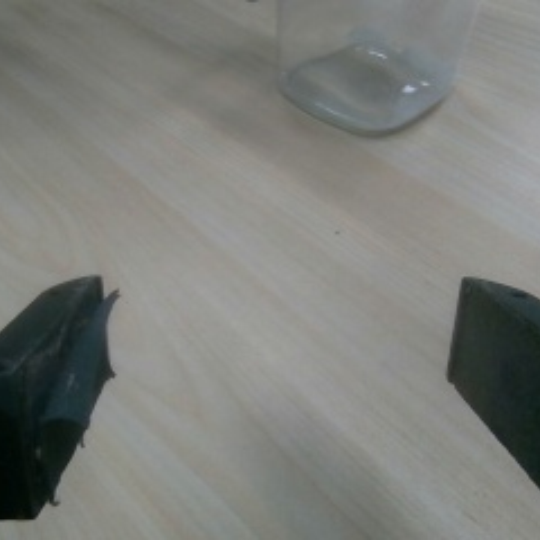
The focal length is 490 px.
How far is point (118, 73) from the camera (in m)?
0.261
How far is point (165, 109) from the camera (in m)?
0.240
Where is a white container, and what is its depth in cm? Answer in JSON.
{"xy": [367, 50], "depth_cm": 25.8}
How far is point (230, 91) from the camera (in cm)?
24.5
